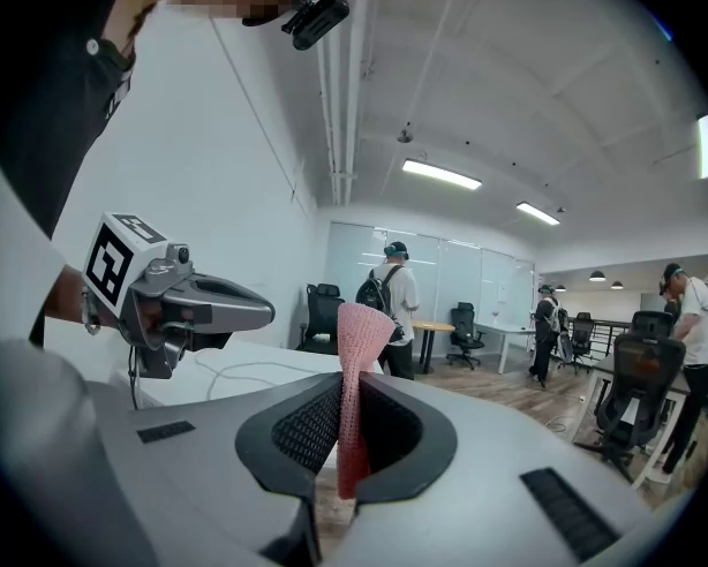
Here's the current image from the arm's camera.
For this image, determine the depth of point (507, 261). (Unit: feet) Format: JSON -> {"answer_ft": 11.3}
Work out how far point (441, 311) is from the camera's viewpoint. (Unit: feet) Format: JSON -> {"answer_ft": 10.7}
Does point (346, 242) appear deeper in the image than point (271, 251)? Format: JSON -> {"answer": true}
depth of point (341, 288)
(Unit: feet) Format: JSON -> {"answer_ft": 10.6}
